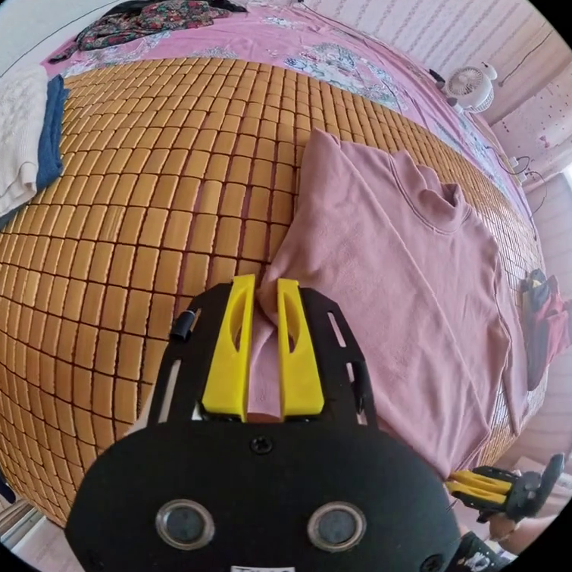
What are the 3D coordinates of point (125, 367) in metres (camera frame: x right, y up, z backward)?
(-0.177, -0.093, -0.186)

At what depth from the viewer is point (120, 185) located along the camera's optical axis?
216 millimetres

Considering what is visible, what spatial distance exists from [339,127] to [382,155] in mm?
111

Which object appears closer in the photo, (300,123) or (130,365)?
(130,365)

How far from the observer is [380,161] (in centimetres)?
33.0

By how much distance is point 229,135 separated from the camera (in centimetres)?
27.5

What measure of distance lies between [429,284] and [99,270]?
0.490m

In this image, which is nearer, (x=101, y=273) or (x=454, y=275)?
(x=101, y=273)

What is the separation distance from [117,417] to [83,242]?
222 millimetres

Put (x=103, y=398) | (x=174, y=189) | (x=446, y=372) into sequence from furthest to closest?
1. (x=446, y=372)
2. (x=174, y=189)
3. (x=103, y=398)

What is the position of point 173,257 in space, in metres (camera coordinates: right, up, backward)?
(-0.130, 0.033, -0.224)

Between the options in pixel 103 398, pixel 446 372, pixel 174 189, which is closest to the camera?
pixel 103 398

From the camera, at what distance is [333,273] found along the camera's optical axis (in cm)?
25.6

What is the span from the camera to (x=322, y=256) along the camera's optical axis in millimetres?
251

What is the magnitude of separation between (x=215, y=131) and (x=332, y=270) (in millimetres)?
279

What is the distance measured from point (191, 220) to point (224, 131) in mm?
172

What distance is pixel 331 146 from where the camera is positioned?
273 millimetres

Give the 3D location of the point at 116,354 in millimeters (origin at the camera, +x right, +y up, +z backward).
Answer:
(-189, -80, -186)

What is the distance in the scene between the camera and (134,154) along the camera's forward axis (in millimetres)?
229

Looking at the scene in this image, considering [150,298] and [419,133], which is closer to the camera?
[150,298]

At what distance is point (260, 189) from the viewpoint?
269 mm

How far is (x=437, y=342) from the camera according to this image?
0.306 meters

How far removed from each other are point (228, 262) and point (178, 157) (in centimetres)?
17.7
